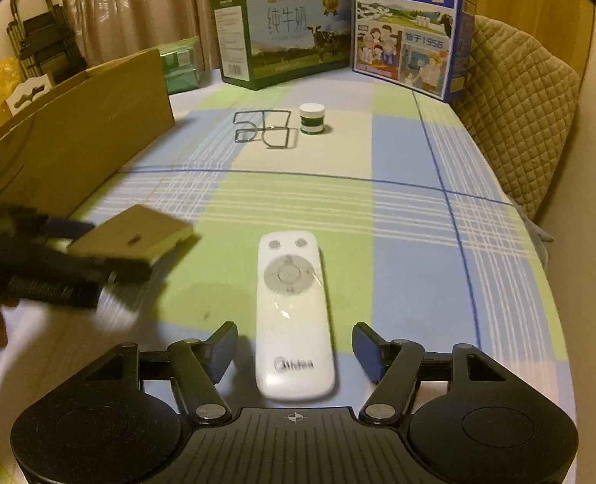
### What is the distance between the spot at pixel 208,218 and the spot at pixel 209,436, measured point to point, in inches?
8.4

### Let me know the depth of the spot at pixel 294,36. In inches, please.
17.5

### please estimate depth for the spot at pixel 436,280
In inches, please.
7.5

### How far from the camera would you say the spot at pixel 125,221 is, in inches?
8.6

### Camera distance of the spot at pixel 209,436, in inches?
1.8

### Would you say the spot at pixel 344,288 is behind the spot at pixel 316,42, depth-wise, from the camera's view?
No.

